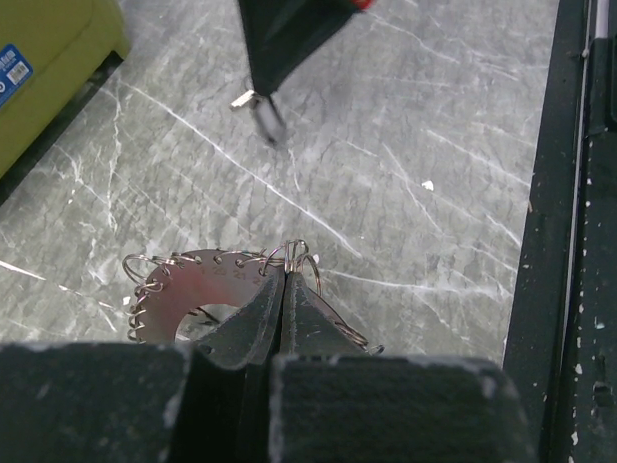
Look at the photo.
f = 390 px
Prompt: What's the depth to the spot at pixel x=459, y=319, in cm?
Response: About 25.2 centimeters.

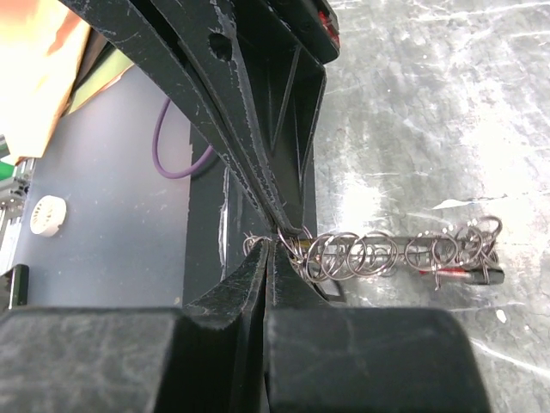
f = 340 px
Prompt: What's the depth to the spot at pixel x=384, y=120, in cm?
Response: About 31.8 centimeters.

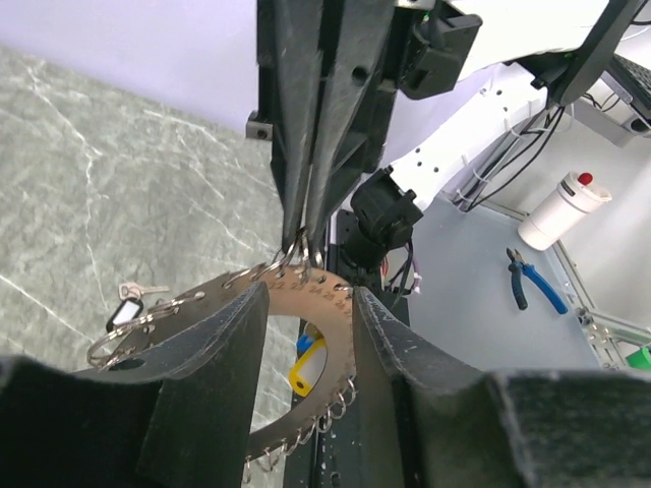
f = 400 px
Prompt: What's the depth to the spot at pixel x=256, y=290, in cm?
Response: About 13.7 centimeters.

